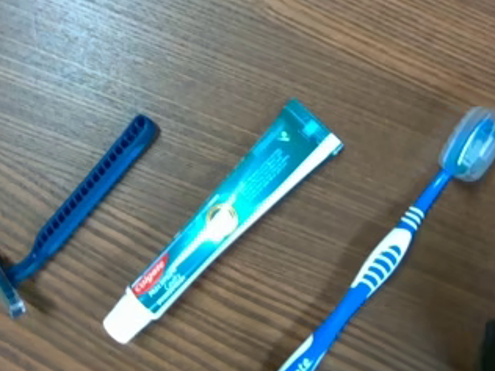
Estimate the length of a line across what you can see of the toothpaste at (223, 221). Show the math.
True size ≈ 14.6 cm
Endpoints: (114, 337), (319, 121)
Apparent size = √((319 − 114)² + (337 − 121)²) = 298 px
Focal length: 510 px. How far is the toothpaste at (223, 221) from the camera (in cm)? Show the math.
Depth = focal length × true size ÷ apparent size = 510 × 14.6 ÷ 298 = 25.0 cm
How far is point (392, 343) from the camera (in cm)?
26.0
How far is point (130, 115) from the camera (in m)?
0.260
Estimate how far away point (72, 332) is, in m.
0.262
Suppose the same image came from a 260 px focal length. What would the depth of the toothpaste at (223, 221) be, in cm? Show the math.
Depth = focal length × true size ÷ apparent size = 260 × 14.6 ÷ 298 = 12.7 cm
